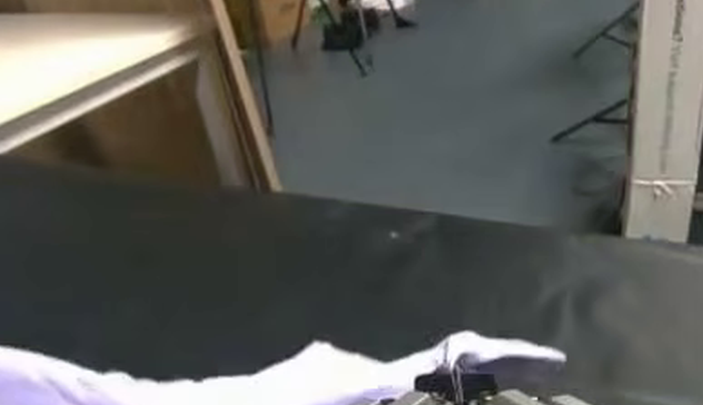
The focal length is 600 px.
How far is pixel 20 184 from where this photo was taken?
615 mm

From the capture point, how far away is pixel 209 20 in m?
1.19

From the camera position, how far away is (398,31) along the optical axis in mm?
3854

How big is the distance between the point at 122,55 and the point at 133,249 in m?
0.66

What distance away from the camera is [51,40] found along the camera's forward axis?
1.19 m

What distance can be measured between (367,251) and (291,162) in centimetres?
208.1

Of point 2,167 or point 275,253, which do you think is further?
point 2,167

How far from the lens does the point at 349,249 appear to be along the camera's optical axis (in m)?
0.42

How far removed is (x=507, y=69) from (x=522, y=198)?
1.26 m

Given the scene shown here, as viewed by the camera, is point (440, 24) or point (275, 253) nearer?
point (275, 253)

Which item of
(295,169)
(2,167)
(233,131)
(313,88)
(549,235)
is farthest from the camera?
(313,88)

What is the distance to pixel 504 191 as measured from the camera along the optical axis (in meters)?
2.00

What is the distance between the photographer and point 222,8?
105.7 centimetres

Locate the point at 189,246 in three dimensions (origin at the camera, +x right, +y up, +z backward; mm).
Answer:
(-120, -33, -466)

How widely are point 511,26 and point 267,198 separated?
345.1cm

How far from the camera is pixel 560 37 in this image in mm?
3289

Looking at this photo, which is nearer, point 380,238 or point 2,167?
point 380,238

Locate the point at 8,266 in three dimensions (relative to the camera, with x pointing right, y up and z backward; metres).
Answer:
(-0.260, -0.050, -0.488)

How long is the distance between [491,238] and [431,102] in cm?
242.8

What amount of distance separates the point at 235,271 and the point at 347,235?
0.08 metres

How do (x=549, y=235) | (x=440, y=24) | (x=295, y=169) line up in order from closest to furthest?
(x=549, y=235) < (x=295, y=169) < (x=440, y=24)

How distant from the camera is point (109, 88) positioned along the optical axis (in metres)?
1.01

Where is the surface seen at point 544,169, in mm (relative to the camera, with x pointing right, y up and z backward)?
(686, 117, -2074)
